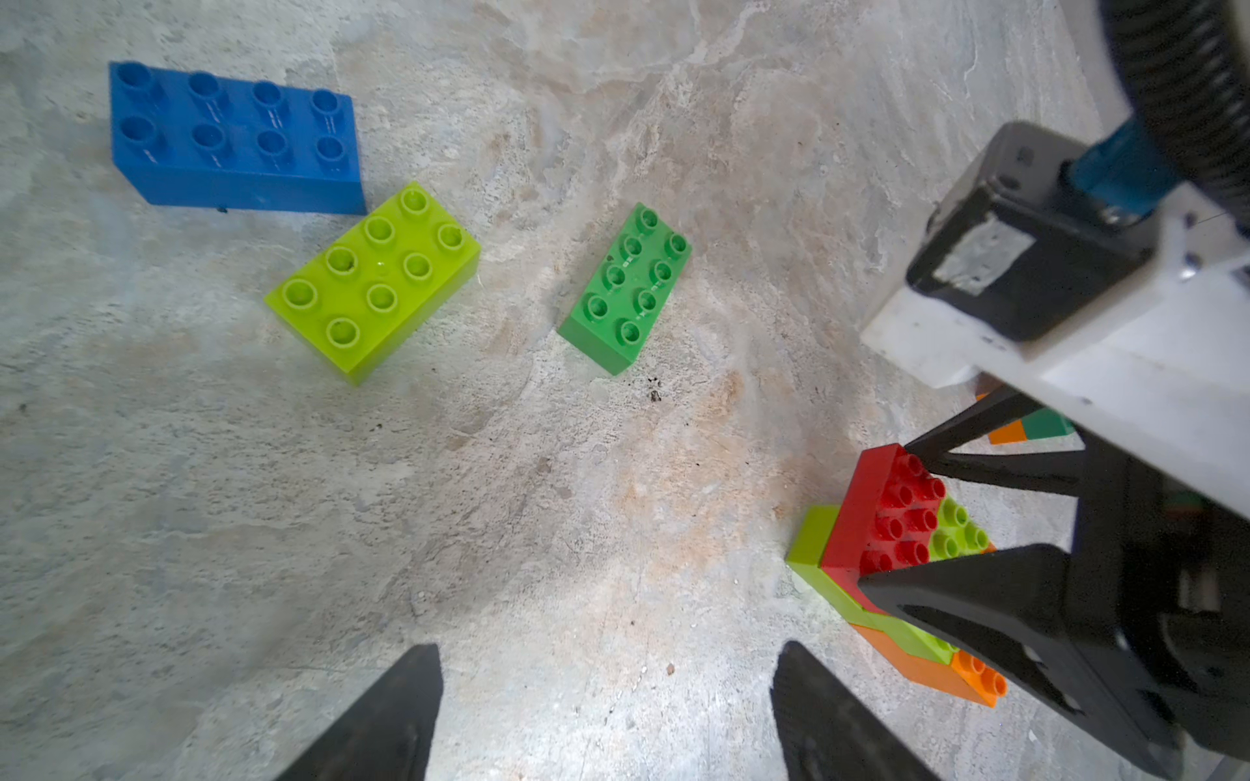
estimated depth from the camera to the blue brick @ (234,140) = 13.3 centimetres.
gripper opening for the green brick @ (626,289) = 3.0 centimetres.
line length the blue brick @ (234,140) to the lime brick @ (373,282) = 5.5 centimetres.
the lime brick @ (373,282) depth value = 14.1 centimetres.
